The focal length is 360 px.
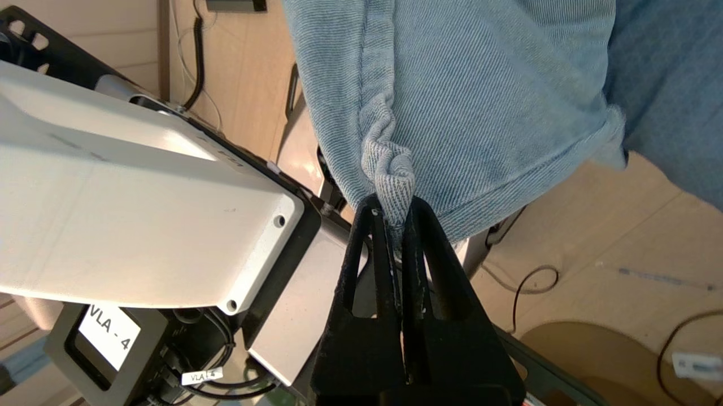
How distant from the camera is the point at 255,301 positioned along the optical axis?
1.179 ft

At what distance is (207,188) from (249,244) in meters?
0.09

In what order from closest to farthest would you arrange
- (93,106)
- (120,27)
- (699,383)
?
1. (93,106)
2. (699,383)
3. (120,27)

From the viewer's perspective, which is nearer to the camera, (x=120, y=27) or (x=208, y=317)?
(x=208, y=317)

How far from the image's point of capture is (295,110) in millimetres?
905

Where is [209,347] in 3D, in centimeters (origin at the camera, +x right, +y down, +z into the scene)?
(-15.6, 14.6, 37.0)

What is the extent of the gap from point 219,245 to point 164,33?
1422 millimetres

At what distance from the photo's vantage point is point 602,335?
37.66 inches

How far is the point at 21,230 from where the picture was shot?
17.5cm

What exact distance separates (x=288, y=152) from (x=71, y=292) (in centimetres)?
77.3

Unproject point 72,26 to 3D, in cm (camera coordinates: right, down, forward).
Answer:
(-87.3, -53.6, 109.4)

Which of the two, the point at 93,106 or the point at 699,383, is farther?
the point at 699,383

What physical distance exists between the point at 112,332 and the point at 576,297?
3.378 ft

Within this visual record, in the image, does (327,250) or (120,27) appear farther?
(120,27)

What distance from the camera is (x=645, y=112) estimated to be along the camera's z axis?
26.0cm

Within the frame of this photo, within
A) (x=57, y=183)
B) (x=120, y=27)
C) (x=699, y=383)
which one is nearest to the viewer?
(x=57, y=183)

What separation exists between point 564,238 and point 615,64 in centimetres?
80.4

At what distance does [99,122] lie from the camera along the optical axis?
0.27 meters

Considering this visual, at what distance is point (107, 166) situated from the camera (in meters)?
0.19

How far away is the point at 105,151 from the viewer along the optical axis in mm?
199

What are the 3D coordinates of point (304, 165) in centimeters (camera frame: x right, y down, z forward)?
(-15.1, -10.1, 95.7)

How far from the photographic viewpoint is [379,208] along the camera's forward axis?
0.12 metres

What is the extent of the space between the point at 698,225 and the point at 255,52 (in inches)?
51.63
